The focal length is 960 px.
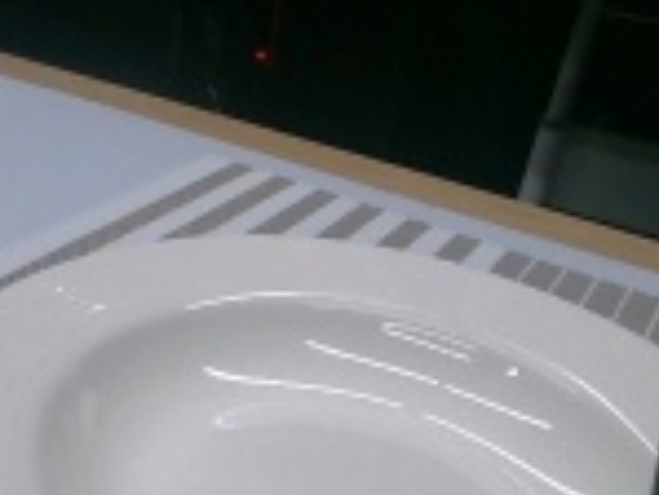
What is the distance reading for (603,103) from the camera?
5.967 ft

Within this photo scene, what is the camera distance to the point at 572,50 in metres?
1.641

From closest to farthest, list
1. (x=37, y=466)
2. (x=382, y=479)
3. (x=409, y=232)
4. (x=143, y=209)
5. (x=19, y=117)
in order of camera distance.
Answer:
1. (x=37, y=466)
2. (x=382, y=479)
3. (x=143, y=209)
4. (x=409, y=232)
5. (x=19, y=117)

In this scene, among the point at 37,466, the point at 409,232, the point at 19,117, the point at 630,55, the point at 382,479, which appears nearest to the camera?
the point at 37,466

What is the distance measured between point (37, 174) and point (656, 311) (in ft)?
0.856

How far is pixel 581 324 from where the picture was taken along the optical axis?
11.61 inches

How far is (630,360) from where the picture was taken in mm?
282

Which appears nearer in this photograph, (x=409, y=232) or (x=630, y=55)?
(x=409, y=232)

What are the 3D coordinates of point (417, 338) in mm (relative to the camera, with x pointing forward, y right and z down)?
(291, 24, 27)

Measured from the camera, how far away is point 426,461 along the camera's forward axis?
26.2 cm

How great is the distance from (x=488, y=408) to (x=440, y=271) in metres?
0.052

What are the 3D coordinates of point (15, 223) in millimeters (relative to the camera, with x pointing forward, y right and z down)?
(368, -124, -10)

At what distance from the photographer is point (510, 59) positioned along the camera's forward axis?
1.765 metres

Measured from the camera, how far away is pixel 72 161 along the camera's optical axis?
44.2 cm

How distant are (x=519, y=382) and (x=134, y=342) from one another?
0.107 m

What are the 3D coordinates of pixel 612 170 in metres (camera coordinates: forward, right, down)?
(1.685, 0.439, -0.119)

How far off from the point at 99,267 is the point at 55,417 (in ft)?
0.207

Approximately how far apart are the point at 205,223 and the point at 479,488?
0.187 meters

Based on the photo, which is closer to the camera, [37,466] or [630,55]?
[37,466]

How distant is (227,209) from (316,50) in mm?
1510

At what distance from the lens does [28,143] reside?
0.453 m

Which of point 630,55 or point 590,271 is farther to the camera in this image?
point 630,55

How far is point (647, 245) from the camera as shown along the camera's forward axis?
49.8cm
